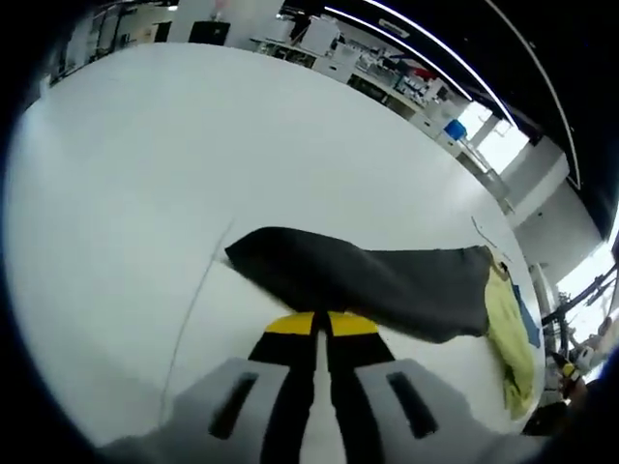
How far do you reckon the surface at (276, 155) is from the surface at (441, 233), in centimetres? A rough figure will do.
26 cm
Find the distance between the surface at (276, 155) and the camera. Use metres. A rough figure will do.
0.21 m
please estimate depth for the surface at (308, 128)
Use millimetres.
284 mm
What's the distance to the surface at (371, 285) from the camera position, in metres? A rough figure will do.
0.15 m
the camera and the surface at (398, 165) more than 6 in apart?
yep
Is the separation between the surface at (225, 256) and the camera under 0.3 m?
yep
